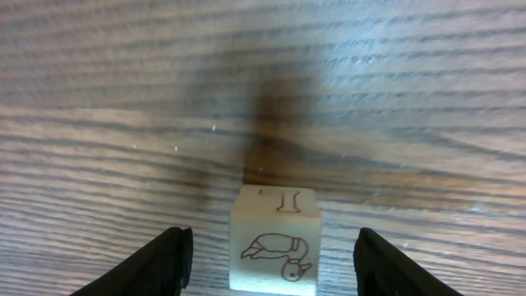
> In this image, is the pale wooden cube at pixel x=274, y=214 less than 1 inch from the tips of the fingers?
yes
